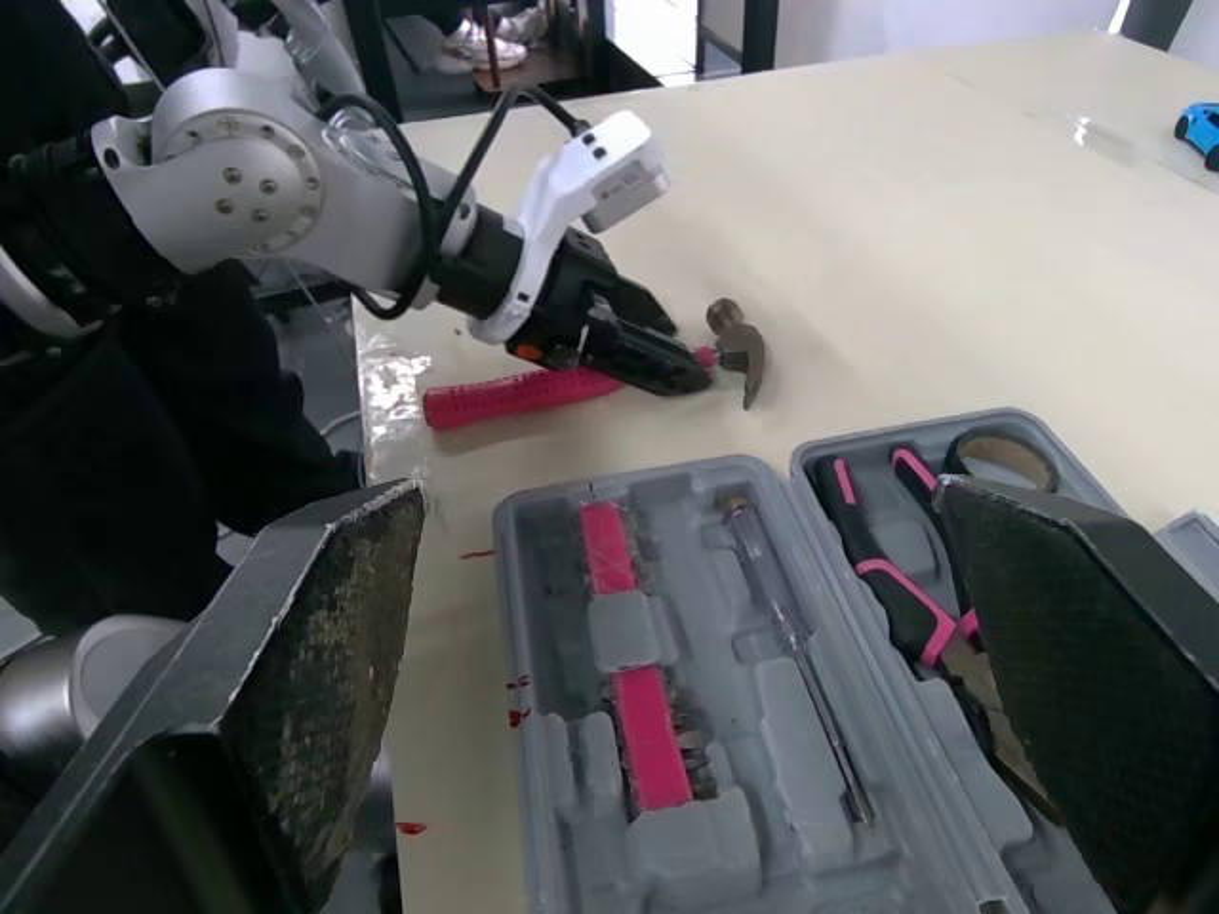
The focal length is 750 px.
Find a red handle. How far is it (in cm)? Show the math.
Position in the image: (450, 408)
Edge pixels: (423, 412), (605, 376)
Size in the image = √((605 − 423)² + (412 − 376)²) = 186 px
Actual size ≈ 9.4 cm
Depth = focal length × actual size / size in the image = 750 × 9.4 / 186 = 37.9 cm
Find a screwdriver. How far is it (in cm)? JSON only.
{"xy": [743, 522], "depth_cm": 31.1}
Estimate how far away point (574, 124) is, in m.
0.348
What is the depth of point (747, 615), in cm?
27.9
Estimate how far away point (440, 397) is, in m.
0.381
